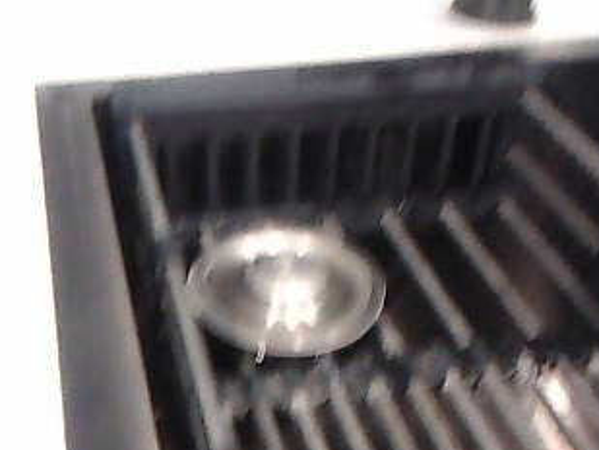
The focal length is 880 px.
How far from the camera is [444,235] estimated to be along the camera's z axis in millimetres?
459

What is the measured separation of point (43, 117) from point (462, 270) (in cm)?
21.2

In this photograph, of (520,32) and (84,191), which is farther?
(520,32)

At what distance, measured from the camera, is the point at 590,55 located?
0.470 metres

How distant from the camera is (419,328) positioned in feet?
1.306

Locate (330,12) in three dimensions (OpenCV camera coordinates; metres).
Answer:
(0.018, -0.124, 0.519)

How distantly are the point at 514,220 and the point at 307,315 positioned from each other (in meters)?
0.147

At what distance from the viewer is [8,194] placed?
0.334m

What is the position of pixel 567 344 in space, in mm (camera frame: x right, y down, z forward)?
(112, 50, 379)

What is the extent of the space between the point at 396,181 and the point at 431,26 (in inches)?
4.26

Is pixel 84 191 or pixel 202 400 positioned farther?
pixel 84 191

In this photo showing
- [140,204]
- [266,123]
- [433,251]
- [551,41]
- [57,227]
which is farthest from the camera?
[551,41]

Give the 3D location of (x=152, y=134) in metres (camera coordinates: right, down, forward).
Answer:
(-0.068, -0.041, 0.401)

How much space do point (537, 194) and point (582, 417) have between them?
0.413ft

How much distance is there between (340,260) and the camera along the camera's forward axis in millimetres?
400

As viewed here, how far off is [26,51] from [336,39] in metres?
0.166

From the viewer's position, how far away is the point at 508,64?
0.447m

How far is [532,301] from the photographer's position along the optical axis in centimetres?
42.2

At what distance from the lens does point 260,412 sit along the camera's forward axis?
13.23 inches

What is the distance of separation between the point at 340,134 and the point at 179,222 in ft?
0.293

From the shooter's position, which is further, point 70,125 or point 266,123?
point 266,123

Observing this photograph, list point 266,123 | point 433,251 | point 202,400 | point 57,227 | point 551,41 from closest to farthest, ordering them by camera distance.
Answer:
point 202,400, point 57,227, point 266,123, point 433,251, point 551,41

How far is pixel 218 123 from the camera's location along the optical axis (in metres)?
0.406
